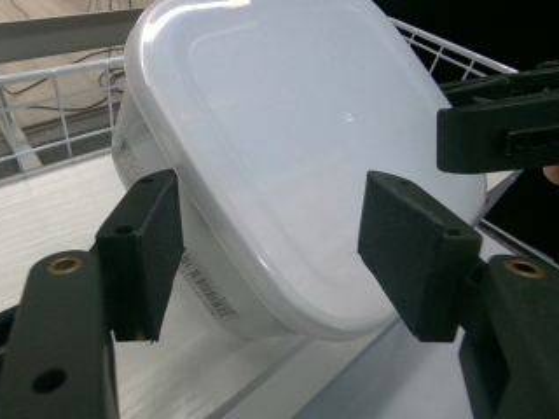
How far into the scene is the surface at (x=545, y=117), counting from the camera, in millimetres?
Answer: 129
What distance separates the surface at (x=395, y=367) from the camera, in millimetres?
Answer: 376
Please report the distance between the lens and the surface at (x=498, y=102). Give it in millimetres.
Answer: 136
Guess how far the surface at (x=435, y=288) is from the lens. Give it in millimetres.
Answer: 83
